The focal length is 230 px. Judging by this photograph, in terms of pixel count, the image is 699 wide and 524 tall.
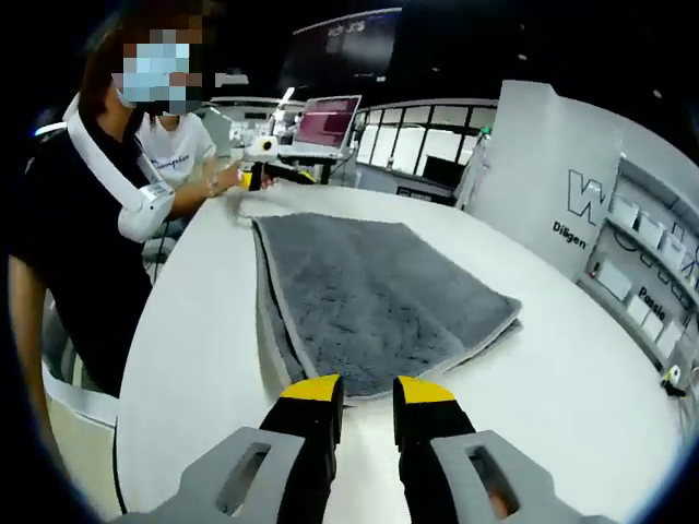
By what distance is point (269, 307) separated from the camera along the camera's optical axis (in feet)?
0.690

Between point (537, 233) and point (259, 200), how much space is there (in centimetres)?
265.8

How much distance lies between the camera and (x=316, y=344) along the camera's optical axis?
181mm

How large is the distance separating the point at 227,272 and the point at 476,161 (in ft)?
9.198

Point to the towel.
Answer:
(371, 295)

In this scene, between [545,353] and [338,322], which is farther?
[545,353]

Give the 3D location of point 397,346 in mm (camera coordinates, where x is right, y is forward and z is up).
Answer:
(32, 200, -66)

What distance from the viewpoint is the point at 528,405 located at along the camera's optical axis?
0.162 meters

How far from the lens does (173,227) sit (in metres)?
0.507

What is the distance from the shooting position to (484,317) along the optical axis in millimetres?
269

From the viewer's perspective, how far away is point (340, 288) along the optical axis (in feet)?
0.854

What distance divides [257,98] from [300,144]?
5811 millimetres

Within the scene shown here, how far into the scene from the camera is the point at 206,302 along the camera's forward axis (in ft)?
0.637

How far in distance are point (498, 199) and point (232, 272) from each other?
2.827 meters

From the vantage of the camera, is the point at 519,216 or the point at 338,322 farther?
the point at 519,216

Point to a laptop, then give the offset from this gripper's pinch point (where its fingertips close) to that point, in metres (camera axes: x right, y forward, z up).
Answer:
(324, 118), offset (-0.157, 0.647, 0.681)

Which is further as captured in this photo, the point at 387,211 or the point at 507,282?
the point at 387,211

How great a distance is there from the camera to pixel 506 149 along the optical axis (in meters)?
2.060

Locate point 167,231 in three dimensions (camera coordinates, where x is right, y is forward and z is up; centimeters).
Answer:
(-57.9, 50.4, 12.4)

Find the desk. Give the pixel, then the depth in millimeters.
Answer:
(197,360), 138 millimeters
